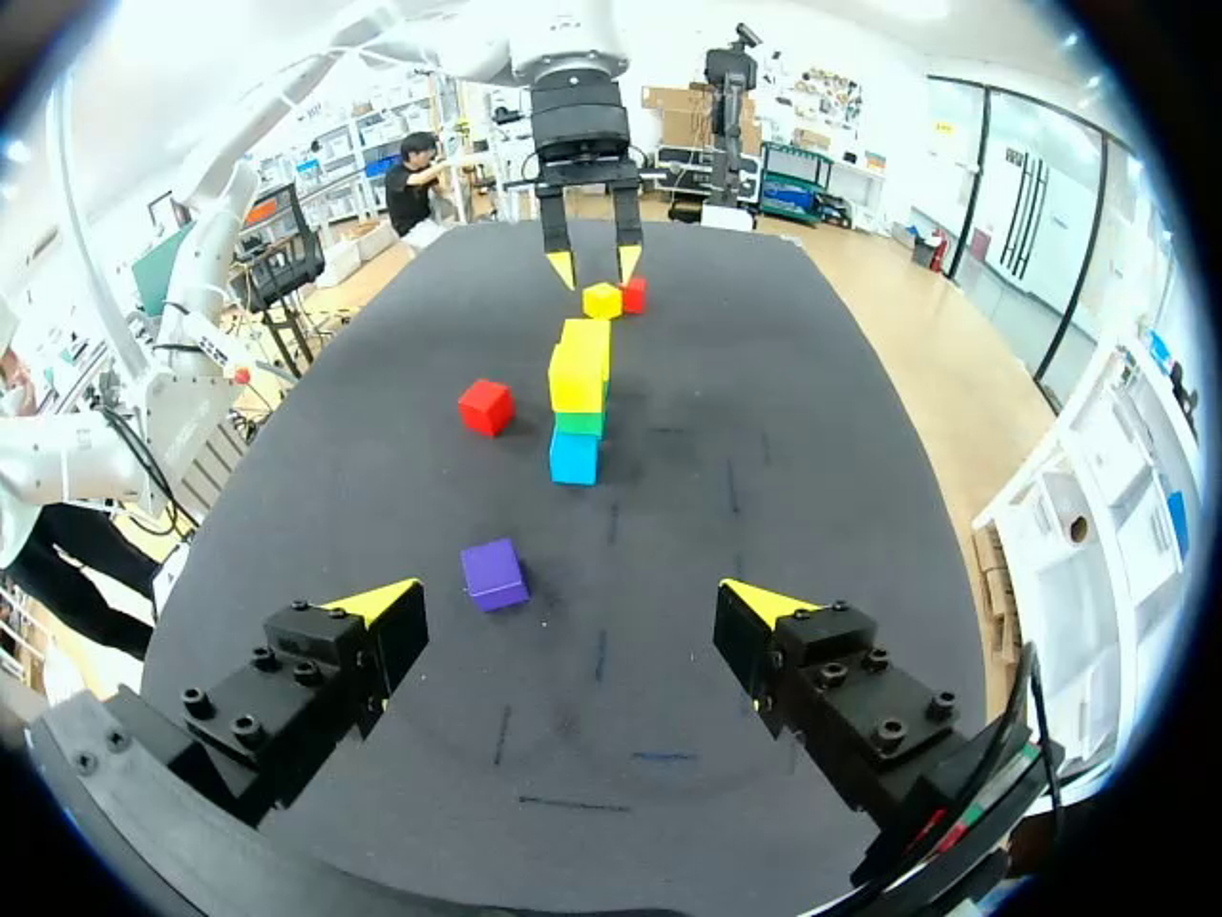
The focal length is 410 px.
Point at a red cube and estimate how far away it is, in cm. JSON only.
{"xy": [485, 405], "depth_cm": 29.8}
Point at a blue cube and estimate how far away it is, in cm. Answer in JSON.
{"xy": [575, 449], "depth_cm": 26.8}
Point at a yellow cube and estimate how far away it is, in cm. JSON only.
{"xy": [575, 373], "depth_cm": 22.6}
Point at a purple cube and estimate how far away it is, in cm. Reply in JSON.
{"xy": [489, 564], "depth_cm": 21.2}
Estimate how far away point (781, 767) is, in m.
0.146
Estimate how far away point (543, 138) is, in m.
0.215
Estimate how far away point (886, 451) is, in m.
0.280
